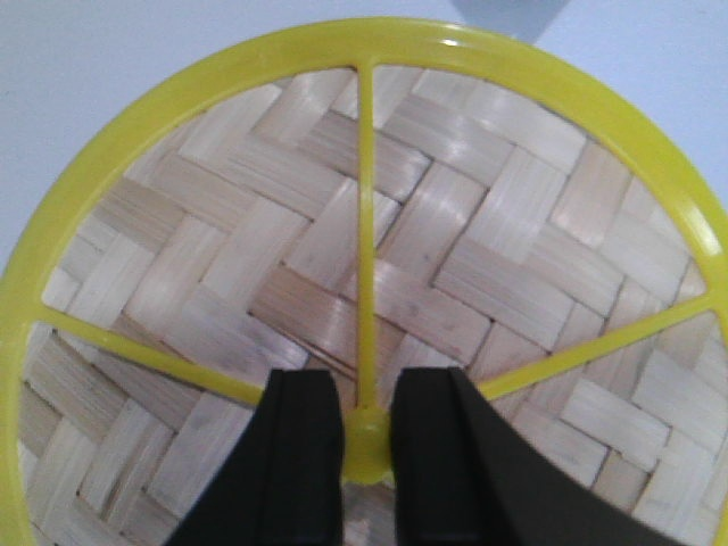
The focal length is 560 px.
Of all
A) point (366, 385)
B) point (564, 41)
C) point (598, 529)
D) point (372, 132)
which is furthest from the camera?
point (564, 41)

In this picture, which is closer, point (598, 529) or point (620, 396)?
point (598, 529)

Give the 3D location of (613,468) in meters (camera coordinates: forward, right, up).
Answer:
(0.137, 0.062, -0.051)

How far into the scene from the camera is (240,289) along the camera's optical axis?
146 mm

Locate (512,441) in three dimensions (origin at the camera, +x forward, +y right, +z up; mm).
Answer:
(86, 23, -28)

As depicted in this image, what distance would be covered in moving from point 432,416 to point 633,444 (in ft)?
0.228

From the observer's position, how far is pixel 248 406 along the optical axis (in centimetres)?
13.6

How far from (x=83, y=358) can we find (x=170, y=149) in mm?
62

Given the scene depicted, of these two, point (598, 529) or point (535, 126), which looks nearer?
point (598, 529)

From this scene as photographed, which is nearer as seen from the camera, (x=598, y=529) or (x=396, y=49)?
(x=598, y=529)

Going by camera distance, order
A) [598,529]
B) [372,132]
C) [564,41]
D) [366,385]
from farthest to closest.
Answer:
1. [564,41]
2. [372,132]
3. [366,385]
4. [598,529]

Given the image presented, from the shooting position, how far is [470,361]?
140mm

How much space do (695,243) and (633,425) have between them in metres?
0.056

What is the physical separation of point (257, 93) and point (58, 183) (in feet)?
0.199

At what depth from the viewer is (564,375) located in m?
0.142

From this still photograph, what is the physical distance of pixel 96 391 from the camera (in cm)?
14.2

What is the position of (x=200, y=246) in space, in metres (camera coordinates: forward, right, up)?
(0.151, -0.043, 0.004)

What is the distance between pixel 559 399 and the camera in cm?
14.0

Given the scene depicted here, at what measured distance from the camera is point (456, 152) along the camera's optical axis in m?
0.158

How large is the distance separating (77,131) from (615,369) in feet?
1.129

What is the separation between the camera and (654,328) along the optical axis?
148mm

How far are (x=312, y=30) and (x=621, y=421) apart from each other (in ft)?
0.444

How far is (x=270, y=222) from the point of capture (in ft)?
0.495
